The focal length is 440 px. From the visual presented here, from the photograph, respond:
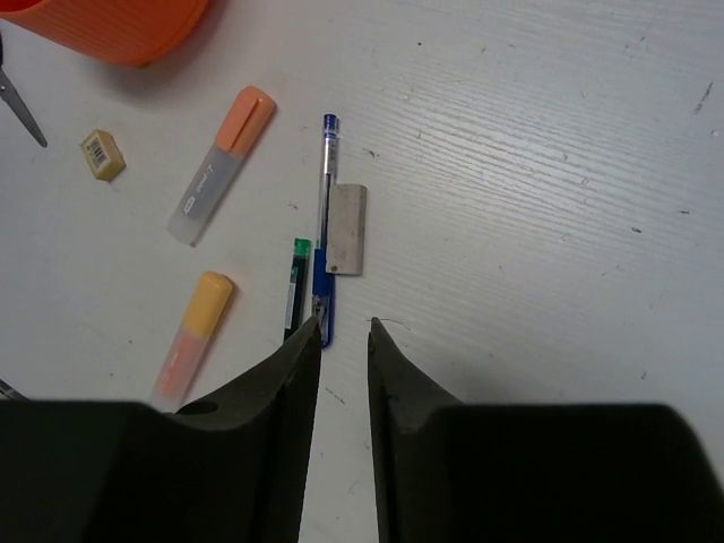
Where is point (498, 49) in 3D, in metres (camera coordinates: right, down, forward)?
(0.076, -0.128, 0.245)

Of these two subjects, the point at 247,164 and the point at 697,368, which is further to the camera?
the point at 247,164

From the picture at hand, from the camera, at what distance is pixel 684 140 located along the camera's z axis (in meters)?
0.215

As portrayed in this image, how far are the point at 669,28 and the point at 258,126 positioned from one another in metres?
0.233

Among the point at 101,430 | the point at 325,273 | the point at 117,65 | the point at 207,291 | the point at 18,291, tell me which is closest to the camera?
the point at 101,430

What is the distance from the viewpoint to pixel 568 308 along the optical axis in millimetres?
236

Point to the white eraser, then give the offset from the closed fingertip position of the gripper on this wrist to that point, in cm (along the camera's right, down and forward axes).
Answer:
(346, 230), offset (-0.3, -4.6, 12.0)

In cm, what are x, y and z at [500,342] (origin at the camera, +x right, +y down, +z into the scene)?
(7.8, 3.6, 24.9)

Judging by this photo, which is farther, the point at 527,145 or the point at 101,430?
the point at 527,145

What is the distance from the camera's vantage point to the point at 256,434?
0.234ft

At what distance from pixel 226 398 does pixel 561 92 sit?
235 millimetres

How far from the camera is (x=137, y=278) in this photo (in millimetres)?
344

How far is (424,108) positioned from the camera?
0.260 metres

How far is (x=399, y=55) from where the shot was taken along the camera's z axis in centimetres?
26.5

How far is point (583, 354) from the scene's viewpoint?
0.234 meters

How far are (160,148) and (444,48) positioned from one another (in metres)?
0.217

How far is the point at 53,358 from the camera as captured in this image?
383 millimetres

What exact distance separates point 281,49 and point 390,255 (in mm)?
157
